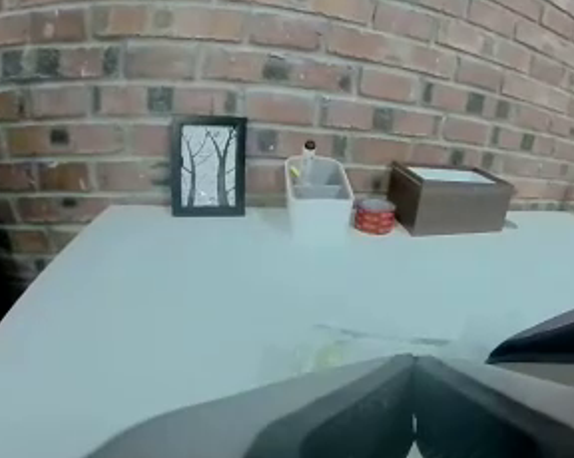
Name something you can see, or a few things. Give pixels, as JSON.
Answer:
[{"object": "pack", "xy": [349, 343]}]

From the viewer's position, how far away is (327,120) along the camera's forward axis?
1.596 feet

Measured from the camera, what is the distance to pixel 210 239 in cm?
43.7

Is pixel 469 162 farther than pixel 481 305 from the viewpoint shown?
Yes

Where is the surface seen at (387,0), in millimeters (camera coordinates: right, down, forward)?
(133, -373, 396)

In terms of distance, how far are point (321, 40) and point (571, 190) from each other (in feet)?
2.529

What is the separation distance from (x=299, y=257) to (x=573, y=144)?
29.51 inches

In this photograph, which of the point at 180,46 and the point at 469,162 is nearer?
the point at 180,46

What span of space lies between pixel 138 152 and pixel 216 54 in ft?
0.633

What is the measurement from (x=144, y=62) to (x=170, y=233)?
0.254m

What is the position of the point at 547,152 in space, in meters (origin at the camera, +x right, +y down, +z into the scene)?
(0.608, -0.188, 0.521)

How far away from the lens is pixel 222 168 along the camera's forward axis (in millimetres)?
486

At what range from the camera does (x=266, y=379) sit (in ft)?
0.786

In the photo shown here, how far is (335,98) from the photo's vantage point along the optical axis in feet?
1.542

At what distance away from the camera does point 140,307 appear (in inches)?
12.35

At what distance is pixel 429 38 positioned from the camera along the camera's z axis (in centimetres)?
42.0

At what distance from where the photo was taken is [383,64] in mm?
444
